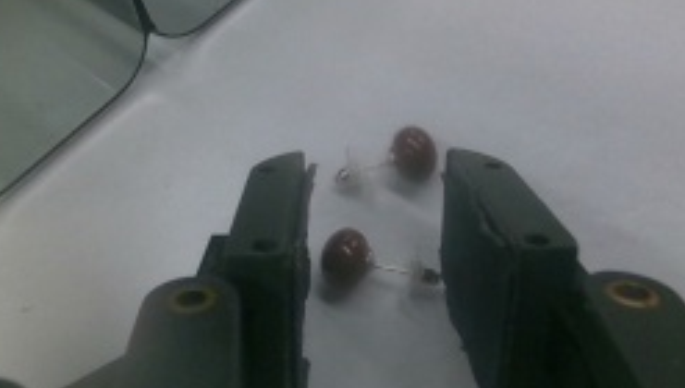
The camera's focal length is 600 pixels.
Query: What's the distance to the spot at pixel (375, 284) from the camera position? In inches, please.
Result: 4.5 inches
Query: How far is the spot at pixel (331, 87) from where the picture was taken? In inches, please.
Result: 5.5 inches
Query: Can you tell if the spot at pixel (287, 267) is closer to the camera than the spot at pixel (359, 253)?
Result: Yep
